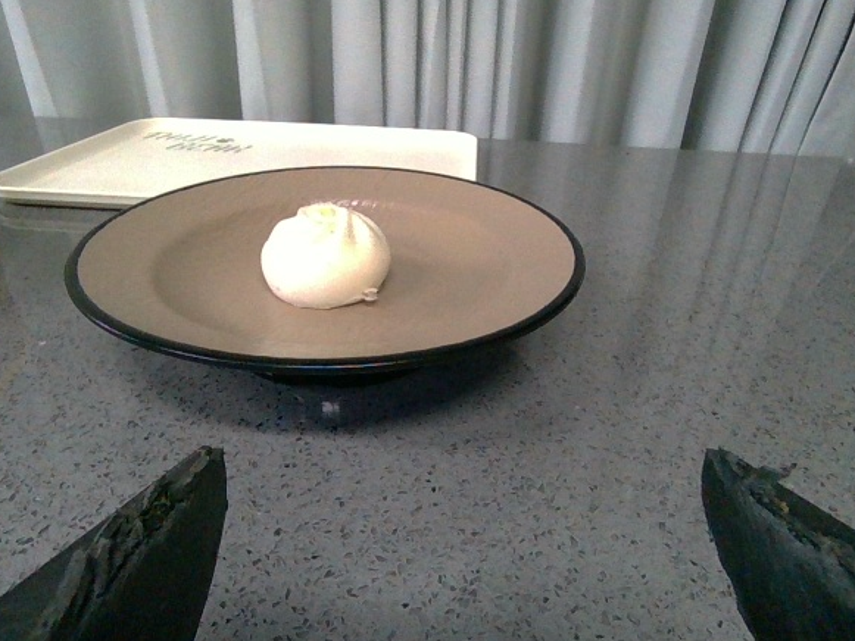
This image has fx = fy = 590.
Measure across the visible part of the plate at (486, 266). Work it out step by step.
Physical size ≈ 20.4 cm
Edge pixels: (66, 271), (583, 271)
Apparent size = 583 - 66 = 517 px
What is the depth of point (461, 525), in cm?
18.7
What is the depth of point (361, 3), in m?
0.613
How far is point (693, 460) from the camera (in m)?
0.216
